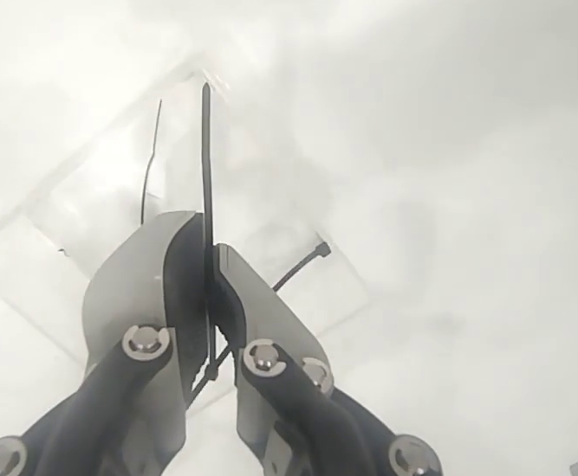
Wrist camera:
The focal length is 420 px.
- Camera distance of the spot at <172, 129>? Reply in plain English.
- 147 millimetres or so.
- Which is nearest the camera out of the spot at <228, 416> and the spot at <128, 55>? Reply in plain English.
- The closer one is the spot at <128, 55>.
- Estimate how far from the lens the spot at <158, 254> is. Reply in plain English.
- Approximately 110 millimetres.
